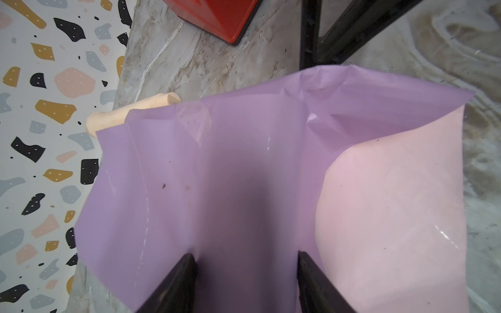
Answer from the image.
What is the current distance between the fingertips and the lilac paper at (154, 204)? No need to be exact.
0.07 metres

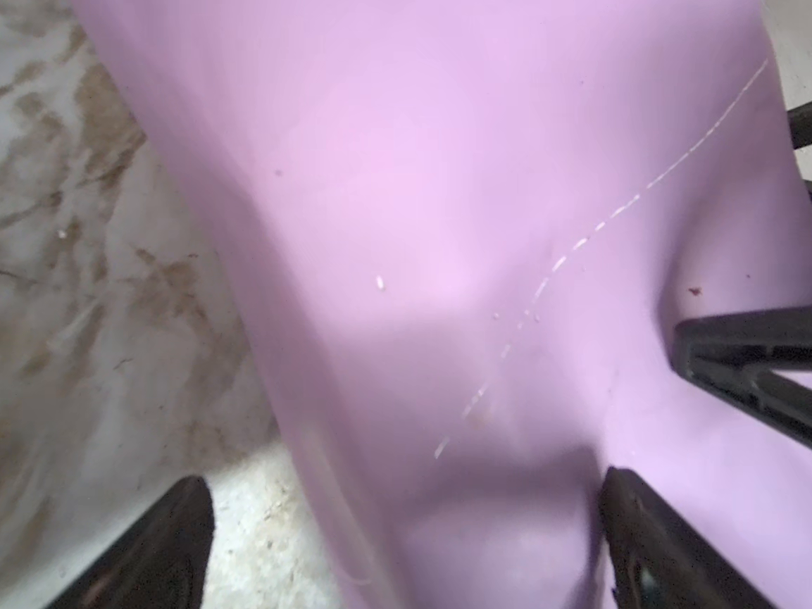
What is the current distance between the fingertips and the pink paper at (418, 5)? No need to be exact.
0.09 metres

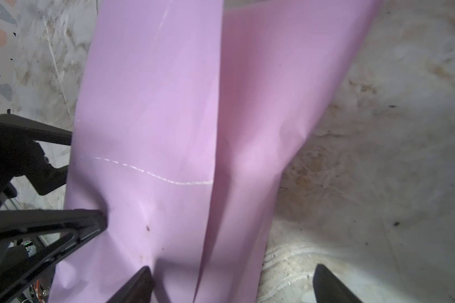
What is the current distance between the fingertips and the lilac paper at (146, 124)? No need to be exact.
0.08 metres

